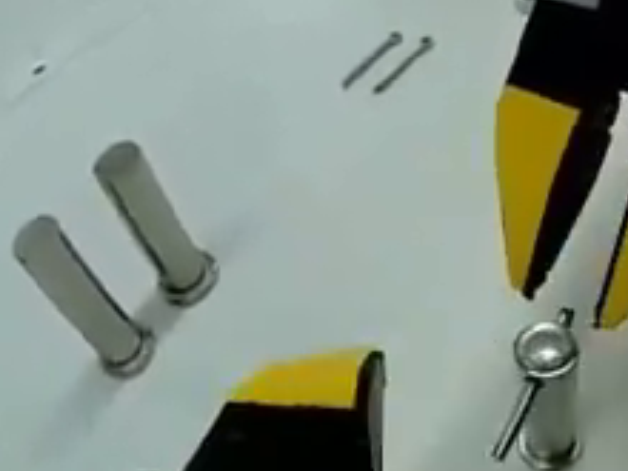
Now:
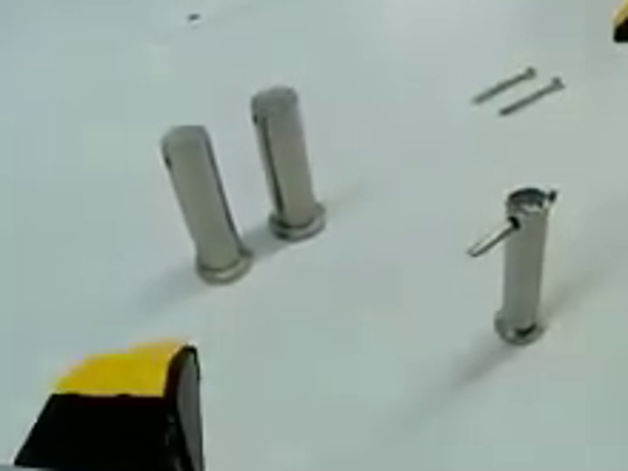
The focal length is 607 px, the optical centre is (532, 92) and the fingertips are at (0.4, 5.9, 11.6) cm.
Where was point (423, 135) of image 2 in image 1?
[297, 140]
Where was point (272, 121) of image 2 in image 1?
[121, 184]
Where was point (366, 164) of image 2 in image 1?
[243, 191]
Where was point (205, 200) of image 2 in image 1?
[79, 293]
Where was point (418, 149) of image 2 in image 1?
[294, 158]
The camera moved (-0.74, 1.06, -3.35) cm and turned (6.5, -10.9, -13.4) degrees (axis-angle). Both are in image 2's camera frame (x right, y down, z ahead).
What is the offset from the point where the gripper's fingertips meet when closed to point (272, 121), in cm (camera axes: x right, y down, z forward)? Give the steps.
Match in image 1: (121, 184)
Lens distortion: too large to triangulate
Depth ≈ 21.7 cm
Right of the camera ≈ -10.0 cm
Down from the camera ≈ 1.1 cm
Offset = (right, down, depth) − fingertips = (-10.0, 1.1, 21.7) − (0.4, 5.9, 11.6) = (-10.4, -4.8, 10.1) cm
Between the fingers? no
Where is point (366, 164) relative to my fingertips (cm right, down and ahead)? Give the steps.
Match in image 1: (243, 191)
Lens distortion: large, but it mostly cancels out here
Without the rotation = (243, 191) rotated by (-6.5, 10.9, 13.4) degrees = (348, 199)
Parallax in y = 199 − 164 = 35 px
Pixels from centre = 199 − 92 = 107 px
Depth = (focal length × move down − pixels from centre × move ahead) ÷ parallax = (607 × 1.06 − 107 × (-3.35)) ÷ 35 = (643.42 − (-358.45)) ÷ 35 = 1001.87 ÷ 35 = 28.6 cm
Right of the camera ≈ -8.1 cm
Down from the camera ≈ 3.5 cm
Offset = (right, down, depth) − fingertips = (-8.1, 3.5, 28.6) − (0.4, 5.9, 11.6) = (-8.5, -2.4, 17.0) cm
Between the fingers? no
